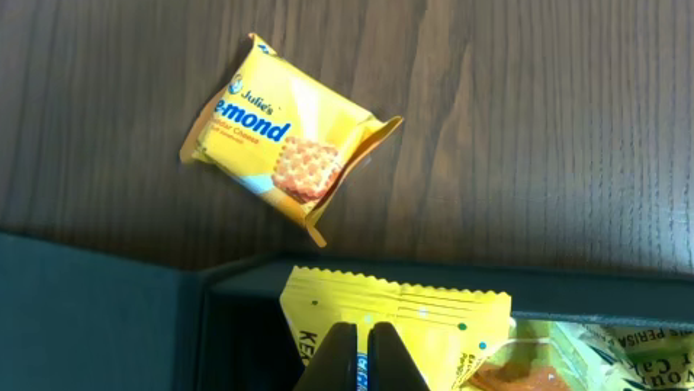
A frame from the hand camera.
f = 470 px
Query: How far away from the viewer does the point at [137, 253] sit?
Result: 22.2 centimeters.
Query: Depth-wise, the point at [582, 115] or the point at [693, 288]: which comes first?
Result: The point at [693, 288].
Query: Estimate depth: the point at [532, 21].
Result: 20.0 centimeters.
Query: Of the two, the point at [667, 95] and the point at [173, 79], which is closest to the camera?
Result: The point at [667, 95].
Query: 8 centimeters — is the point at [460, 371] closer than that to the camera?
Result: No.
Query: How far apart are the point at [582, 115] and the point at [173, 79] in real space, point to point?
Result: 18.6 centimeters.
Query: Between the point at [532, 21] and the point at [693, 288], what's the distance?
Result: 12.3 centimeters.
